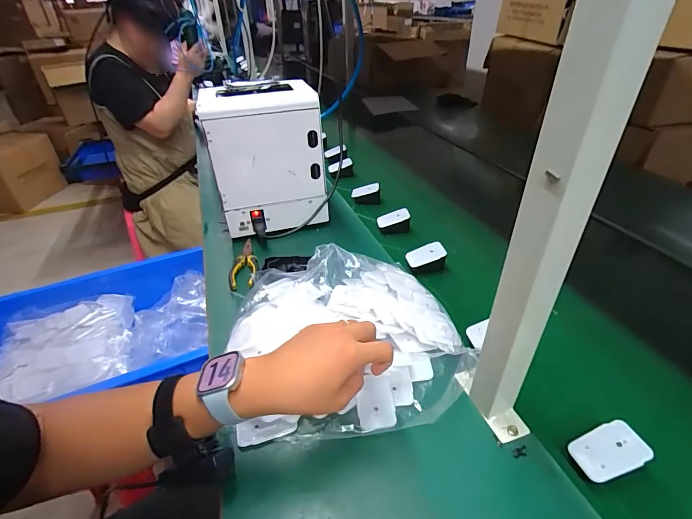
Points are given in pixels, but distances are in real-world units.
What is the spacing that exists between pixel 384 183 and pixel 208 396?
2.715 ft

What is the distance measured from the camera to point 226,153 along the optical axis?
68.6cm

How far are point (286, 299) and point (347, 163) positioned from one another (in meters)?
0.609

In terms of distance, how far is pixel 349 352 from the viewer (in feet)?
1.190

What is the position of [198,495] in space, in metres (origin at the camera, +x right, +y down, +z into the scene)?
(-0.203, 0.324, 0.510)

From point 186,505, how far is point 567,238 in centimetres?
56.2

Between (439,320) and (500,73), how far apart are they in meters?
1.900

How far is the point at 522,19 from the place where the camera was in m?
1.704

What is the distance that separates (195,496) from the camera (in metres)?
0.508

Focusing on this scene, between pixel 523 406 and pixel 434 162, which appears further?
pixel 434 162

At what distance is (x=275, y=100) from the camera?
670mm

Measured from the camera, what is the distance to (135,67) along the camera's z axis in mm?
1267

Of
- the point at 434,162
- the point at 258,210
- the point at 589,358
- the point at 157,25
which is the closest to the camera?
the point at 589,358

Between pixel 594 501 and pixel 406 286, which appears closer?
pixel 594 501

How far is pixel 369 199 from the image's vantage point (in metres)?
0.918

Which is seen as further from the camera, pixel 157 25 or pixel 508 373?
pixel 157 25

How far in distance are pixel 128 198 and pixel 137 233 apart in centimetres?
14.6

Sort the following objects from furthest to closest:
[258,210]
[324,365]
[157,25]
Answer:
1. [157,25]
2. [258,210]
3. [324,365]

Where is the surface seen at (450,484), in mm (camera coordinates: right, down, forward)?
(109, 236, 390)

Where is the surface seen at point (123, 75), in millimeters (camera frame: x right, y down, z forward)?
(-736, -609, 1230)

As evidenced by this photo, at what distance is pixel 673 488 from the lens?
15.79 inches

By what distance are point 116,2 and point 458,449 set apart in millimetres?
1532

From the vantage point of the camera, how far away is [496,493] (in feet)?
1.241
